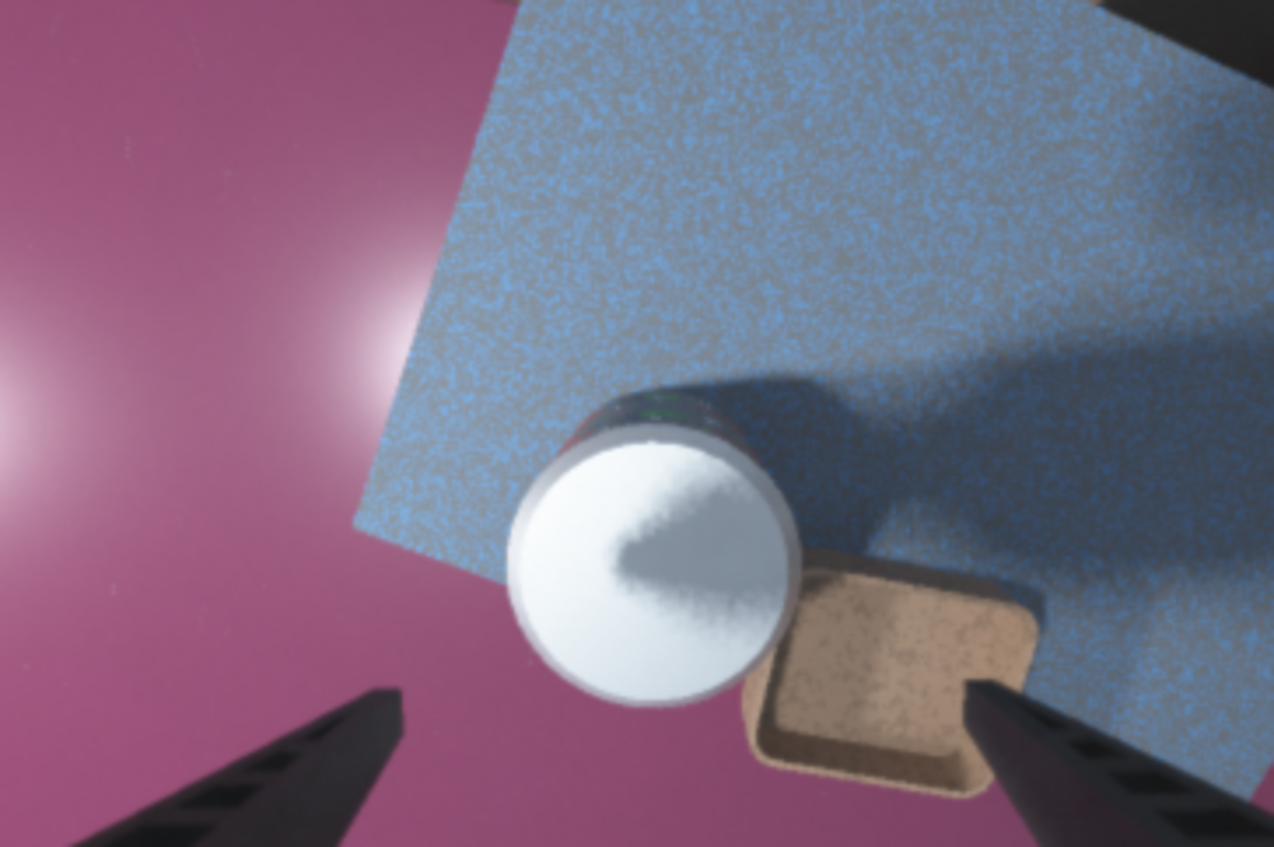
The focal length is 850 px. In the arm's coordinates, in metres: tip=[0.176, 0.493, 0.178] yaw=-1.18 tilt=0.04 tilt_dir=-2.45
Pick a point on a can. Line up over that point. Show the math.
Can: at (656, 554)
Spot straight below the gripper: (675, 558)
Offset right in the picture ≈ -0.005 m
Offset up in the picture ≈ 0.002 m
Picture right, in the arm's axes = (cos(yaw), sin(yaw)) = (cos(-1.18), sin(-1.18)) = (0.381, -0.925)
Picture up, in the arm's axes = (-sin(yaw), cos(yaw)) = (0.925, 0.381)
Move = offset right × picture right + offset up × picture up = -0.005 × (0.381, -0.925) + 0.002 × (0.925, 0.381) = (0.000, 0.005) m
Goal = tip + move = (0.176, 0.493) + (0.000, 0.005) = (0.176, 0.498) m
Distance to move = √(0.000² + 0.005²) = 0.005 m
Lined up already (within 0.02 m)? 0.005 < 0.02, so yes
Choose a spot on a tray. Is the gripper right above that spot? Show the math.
Tray: at (883, 673)
Spot straight below the gripper: (675, 558)
Offset right in the picture ≈ 0.080 m
Offset up in the picture ≈ -0.078 m
Picture right, in the arm's axes = (cos(yaw), sin(yaw)) = (cos(-1.18), sin(-1.18)) = (0.381, -0.925)
Picture up, in the arm's axes = (-sin(yaw), cos(yaw)) = (0.925, 0.381)
Move = offset right × picture right + offset up × picture up = 0.080 × (0.381, -0.925) + (-0.078) × (0.925, 0.381) = (-0.042, -0.104) m
Goal = tip + move = (0.176, 0.493) + (-0.042, -0.104) = (0.134, 0.389) m
Distance to move = √((-0.042)² + (-0.104)²) = 0.112 m
Lined up (within 0.02 m)? 0.112 ≥ 0.02, so no
